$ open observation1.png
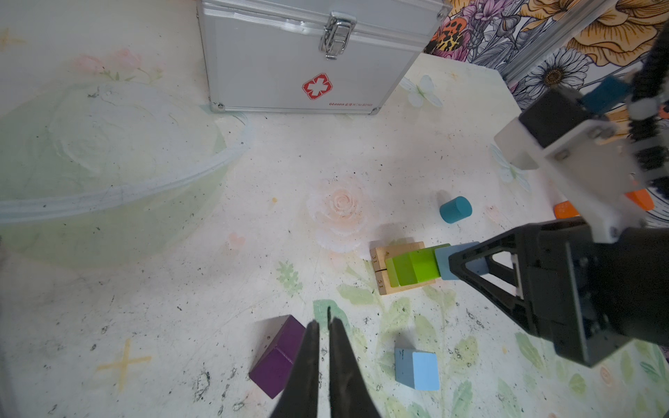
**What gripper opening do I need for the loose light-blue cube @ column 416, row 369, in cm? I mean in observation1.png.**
Roughly 4.2 centimeters

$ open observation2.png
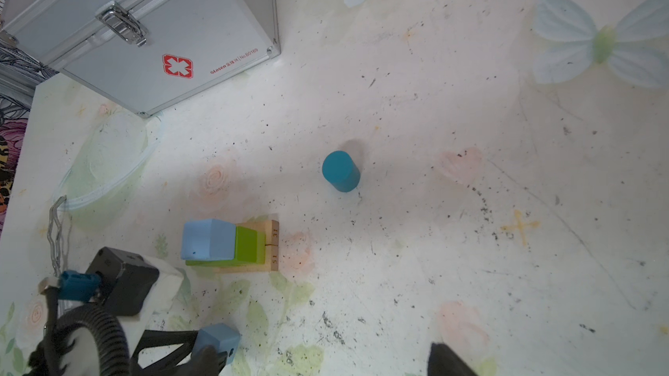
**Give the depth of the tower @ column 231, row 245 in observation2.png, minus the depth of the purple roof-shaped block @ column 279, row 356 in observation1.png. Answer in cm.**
3.4 centimeters

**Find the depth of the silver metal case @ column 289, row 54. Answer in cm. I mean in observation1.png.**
Roughly 24.8 centimeters

